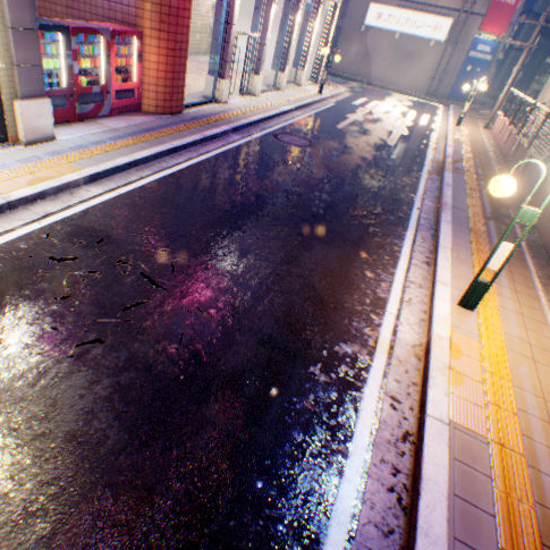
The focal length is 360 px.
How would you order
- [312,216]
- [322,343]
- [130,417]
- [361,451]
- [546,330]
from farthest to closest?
[312,216], [546,330], [322,343], [361,451], [130,417]

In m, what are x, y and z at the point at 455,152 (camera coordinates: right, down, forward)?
(6.88, -4.77, 14.02)

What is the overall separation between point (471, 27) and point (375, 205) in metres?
26.0

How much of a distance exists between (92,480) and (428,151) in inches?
588

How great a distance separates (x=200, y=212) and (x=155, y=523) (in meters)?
4.83

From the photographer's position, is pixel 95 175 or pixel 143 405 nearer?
pixel 143 405

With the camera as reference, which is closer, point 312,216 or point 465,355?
point 465,355

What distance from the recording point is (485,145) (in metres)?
16.4

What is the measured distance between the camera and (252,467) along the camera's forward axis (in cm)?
332

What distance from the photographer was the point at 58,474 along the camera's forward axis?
290 cm

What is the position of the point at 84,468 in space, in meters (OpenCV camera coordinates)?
(-1.54, 1.54, 2.98)

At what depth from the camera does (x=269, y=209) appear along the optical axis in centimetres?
730

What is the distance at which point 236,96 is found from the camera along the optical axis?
14.3 meters

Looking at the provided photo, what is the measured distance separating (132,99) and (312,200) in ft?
19.4

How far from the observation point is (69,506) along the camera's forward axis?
9.08 ft

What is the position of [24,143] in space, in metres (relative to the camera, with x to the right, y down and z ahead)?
(-4.95, -2.60, 6.63)

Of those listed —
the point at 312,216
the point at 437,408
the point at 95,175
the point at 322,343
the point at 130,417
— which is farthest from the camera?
the point at 312,216

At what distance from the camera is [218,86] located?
12384mm

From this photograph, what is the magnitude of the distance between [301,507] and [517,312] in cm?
462

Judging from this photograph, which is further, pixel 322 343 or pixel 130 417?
pixel 322 343

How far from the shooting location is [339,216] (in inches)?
306

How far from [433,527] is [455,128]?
776 inches

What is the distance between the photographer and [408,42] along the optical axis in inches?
1067
